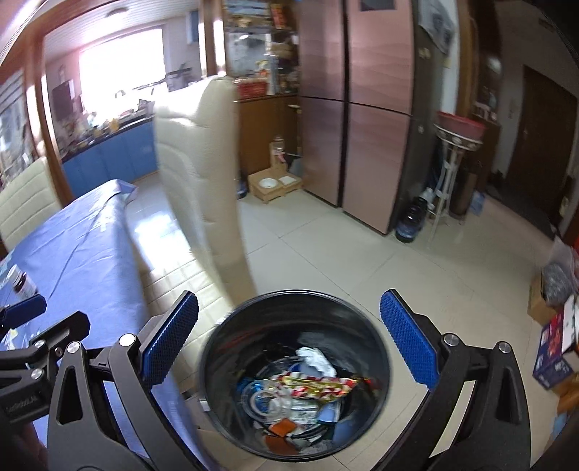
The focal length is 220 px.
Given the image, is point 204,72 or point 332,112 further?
point 204,72

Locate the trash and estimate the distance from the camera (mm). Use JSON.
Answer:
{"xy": [311, 388], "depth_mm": 310}

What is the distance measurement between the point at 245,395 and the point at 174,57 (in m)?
3.928

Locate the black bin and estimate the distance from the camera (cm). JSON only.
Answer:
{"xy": [295, 301], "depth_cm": 29.6}

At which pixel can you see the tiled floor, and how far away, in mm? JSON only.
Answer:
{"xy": [362, 254], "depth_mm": 1298}

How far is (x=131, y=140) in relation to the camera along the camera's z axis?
7.305ft

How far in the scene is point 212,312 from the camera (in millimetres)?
536

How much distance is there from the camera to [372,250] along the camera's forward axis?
131.1 centimetres

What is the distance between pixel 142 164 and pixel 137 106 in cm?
95.1

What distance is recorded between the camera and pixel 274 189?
1.775 metres

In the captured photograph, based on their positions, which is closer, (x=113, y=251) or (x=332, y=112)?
(x=113, y=251)

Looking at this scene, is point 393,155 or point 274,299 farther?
point 393,155

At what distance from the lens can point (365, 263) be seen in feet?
4.052

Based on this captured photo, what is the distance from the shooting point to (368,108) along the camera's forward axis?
1051 mm

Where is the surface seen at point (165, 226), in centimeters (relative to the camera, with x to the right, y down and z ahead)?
(-103.9, -5.4, 168.2)

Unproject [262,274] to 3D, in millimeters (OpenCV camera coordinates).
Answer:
(-145, 232, 1215)

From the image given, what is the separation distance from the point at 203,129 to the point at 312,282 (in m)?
1.032

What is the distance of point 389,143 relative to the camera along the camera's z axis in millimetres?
1061

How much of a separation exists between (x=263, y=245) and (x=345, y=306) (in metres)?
1.155

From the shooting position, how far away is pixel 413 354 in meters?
0.067
